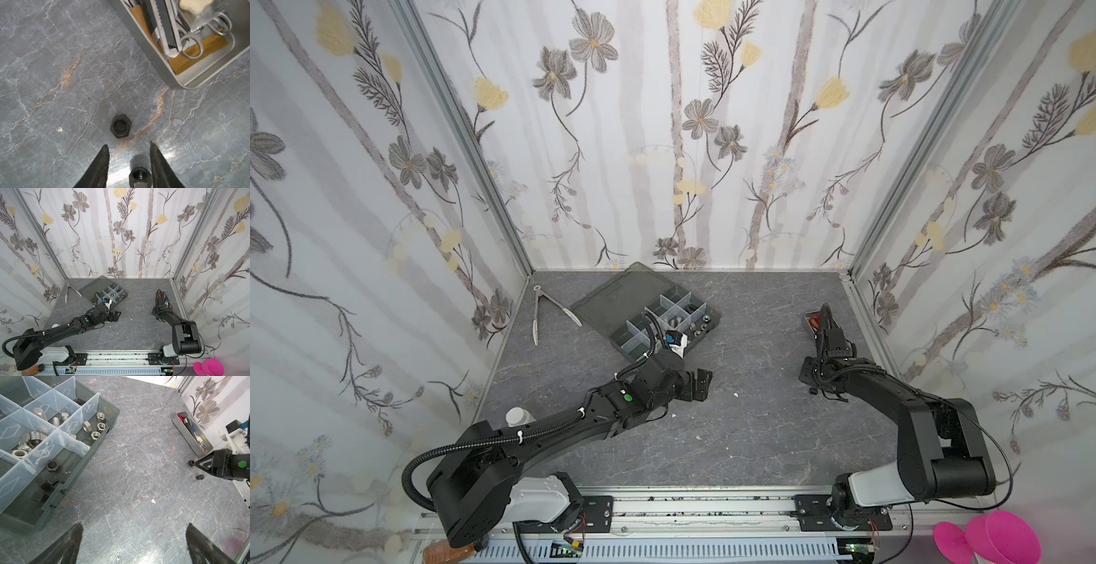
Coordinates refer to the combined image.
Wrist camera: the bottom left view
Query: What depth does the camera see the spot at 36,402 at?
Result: approximately 0.210 m
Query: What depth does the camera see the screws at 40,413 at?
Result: approximately 0.211 m
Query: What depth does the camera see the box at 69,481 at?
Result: approximately 0.186 m
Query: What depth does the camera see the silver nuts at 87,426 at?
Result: approximately 0.261 m
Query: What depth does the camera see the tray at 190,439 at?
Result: approximately 0.397 m
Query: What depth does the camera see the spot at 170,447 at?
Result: approximately 0.367 m
